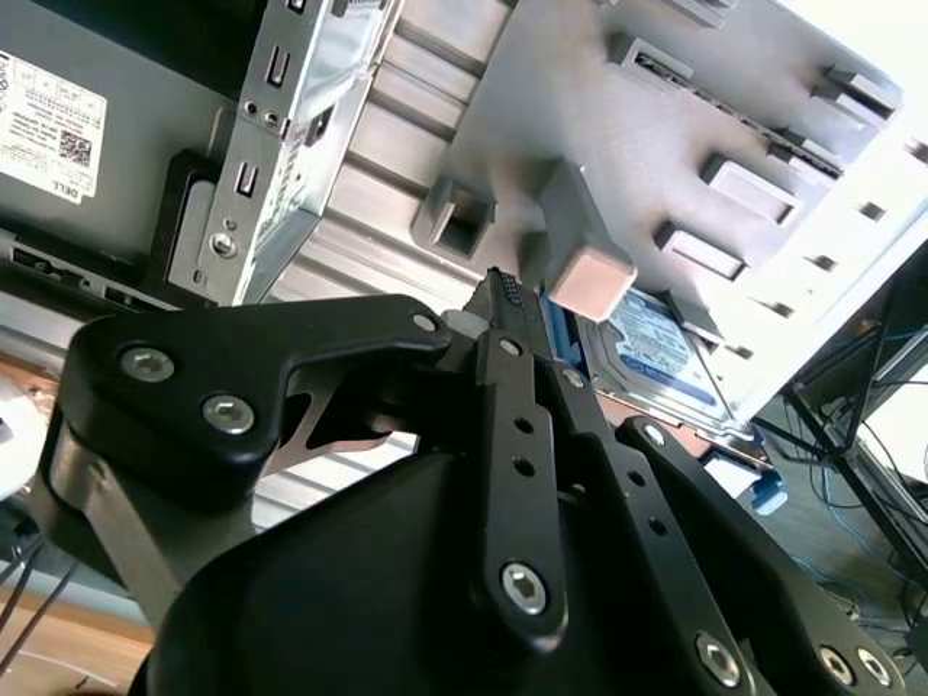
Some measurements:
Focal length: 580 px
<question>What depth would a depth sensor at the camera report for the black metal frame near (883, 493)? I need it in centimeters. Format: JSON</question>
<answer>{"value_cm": 112.6}</answer>
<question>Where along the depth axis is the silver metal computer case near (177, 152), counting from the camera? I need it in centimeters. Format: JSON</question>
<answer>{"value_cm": 19.1}</answer>
